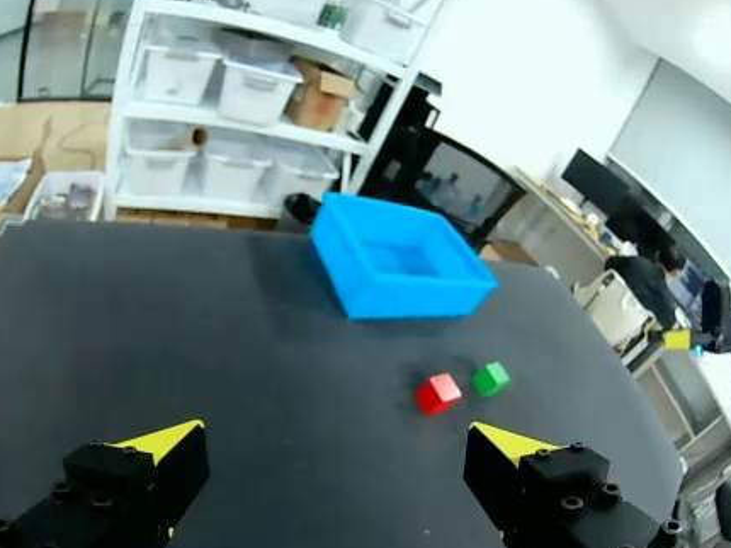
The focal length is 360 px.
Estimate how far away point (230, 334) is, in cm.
32.4
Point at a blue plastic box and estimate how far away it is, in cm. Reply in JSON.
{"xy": [398, 262], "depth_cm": 54.6}
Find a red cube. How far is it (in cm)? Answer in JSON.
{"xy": [441, 393], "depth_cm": 34.2}
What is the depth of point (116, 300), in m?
0.289
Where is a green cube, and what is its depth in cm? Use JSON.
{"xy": [488, 380], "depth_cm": 40.0}
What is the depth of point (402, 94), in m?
1.374
